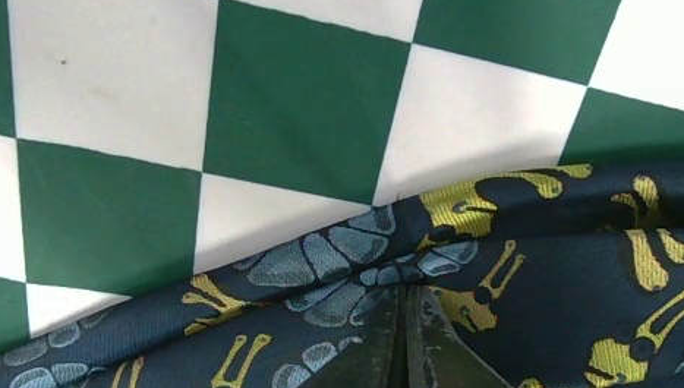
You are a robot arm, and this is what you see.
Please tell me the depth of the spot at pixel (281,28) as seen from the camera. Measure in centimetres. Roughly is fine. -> Approx. 12 centimetres
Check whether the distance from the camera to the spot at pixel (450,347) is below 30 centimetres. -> Yes
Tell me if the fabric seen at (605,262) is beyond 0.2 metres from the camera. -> No
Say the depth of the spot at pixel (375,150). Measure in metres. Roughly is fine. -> Approx. 0.13 metres
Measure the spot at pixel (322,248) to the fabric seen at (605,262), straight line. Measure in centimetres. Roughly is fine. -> Approx. 6 centimetres
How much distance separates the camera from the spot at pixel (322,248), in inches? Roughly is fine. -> Approx. 6 inches
